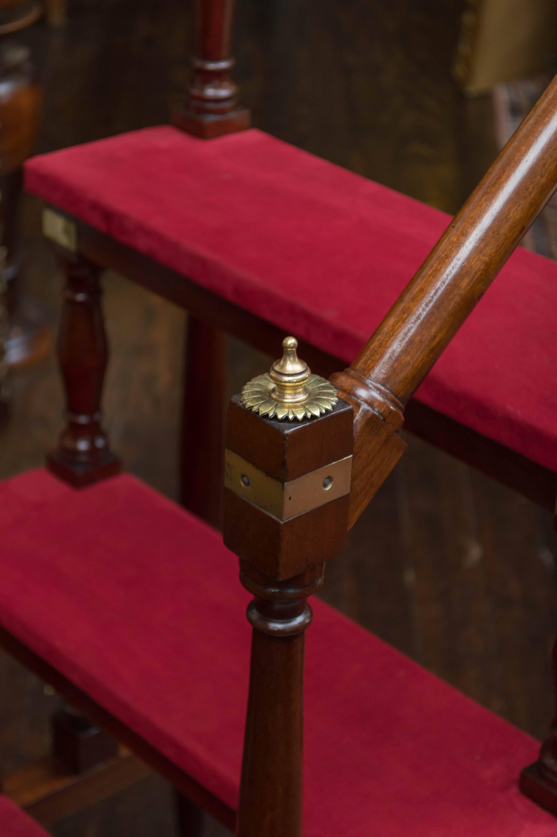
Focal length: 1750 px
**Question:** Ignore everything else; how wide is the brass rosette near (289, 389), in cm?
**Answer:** About 4.2cm across.

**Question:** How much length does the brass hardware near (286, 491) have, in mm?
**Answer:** About 58mm.

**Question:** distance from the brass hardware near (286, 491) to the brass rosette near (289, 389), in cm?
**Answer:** About 4.8cm, straight-line.

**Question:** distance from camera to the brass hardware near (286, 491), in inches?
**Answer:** Its depth is about 31.6in.

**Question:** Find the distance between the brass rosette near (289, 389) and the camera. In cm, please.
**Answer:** That's 78.9cm.

